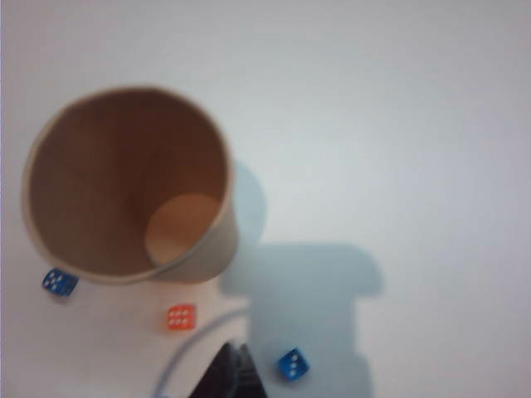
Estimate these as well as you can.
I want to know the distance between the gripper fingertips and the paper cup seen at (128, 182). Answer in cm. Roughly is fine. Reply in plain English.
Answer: Measured at the fingertips, my distance to the paper cup seen at (128, 182) is 12 cm.
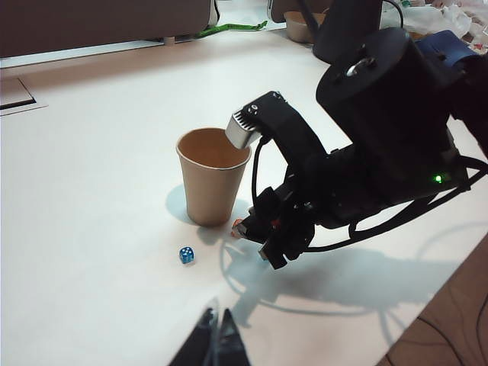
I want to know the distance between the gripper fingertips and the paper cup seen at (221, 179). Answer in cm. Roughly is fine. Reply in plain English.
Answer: Measured at the fingertips, my distance to the paper cup seen at (221, 179) is 25 cm.
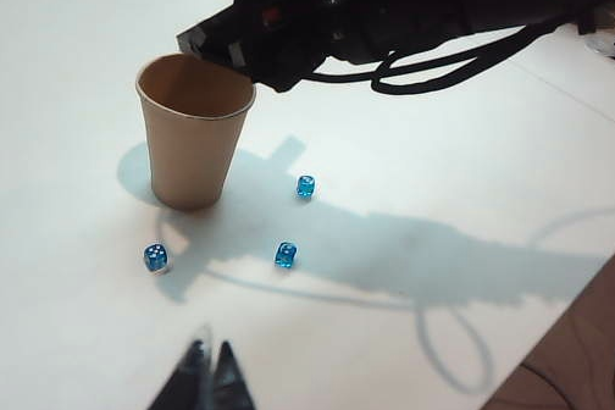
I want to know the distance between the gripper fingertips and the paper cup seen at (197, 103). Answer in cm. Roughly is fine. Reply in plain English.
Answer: Measured at the fingertips, my distance to the paper cup seen at (197, 103) is 31 cm.
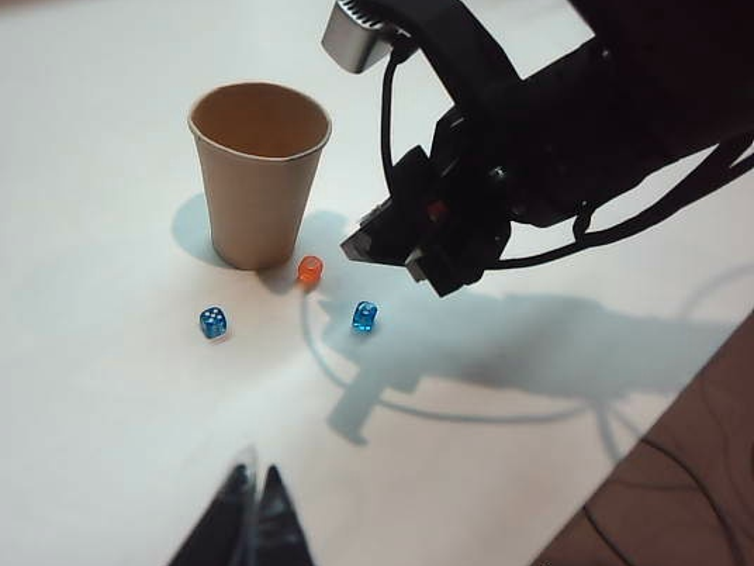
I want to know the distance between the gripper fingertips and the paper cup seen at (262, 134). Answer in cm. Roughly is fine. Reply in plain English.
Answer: Measured at the fingertips, my distance to the paper cup seen at (262, 134) is 31 cm.
